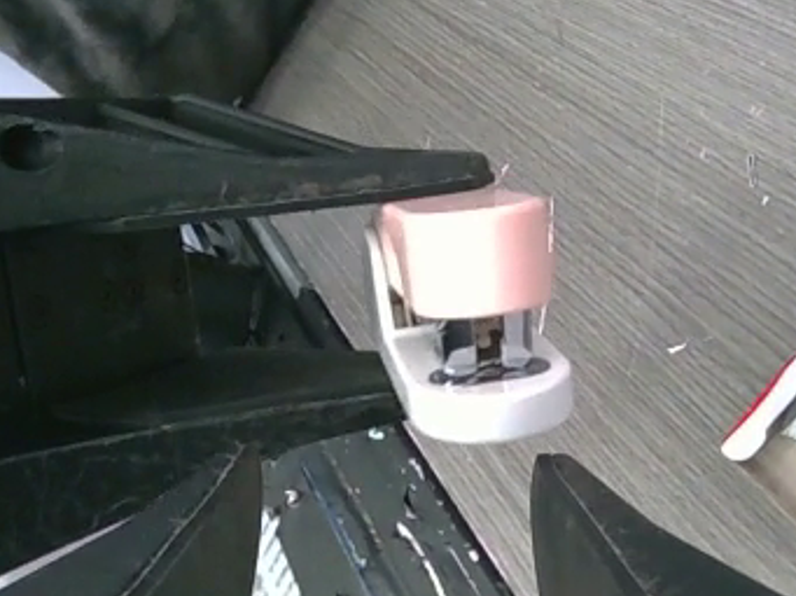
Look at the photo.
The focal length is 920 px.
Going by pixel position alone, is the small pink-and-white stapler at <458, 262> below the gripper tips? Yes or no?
No.
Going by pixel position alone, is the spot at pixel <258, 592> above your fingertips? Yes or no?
No.
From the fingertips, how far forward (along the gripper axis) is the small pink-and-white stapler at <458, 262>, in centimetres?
1.4 centimetres.
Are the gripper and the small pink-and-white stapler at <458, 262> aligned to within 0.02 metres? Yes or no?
No.
